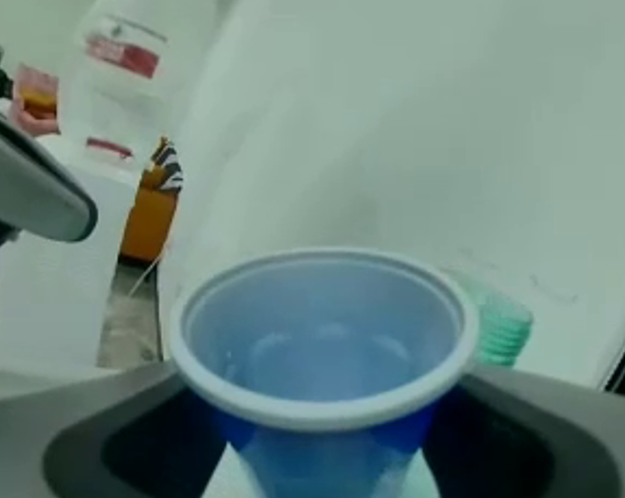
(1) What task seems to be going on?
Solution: Moving or arranging cups
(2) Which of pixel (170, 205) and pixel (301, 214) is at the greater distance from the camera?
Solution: Pixel (170, 205).
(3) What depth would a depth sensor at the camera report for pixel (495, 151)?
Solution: About 28.4 cm.
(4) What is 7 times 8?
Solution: 56
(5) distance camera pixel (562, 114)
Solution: About 22.7 cm.
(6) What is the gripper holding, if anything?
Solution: A blue plastic cup
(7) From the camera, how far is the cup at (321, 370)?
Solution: About 12.6 cm.
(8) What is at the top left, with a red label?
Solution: A clear plastic bottle or jug
